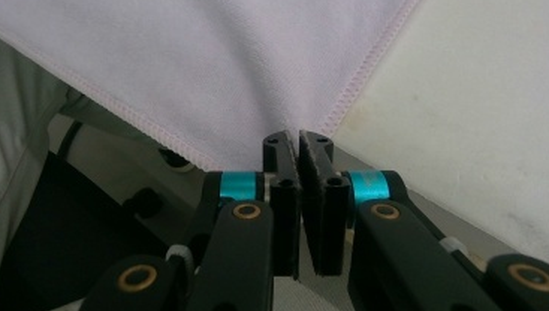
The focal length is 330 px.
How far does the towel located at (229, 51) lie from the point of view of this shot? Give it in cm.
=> The depth is 15.8 cm.
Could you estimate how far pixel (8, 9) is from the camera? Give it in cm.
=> That's 17.5 cm.
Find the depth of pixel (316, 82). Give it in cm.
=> 15.5 cm from the camera.
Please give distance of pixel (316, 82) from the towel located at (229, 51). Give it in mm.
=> They're about 45 mm apart.
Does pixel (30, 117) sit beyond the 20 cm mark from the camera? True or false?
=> True.
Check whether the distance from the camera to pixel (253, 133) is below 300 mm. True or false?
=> True.
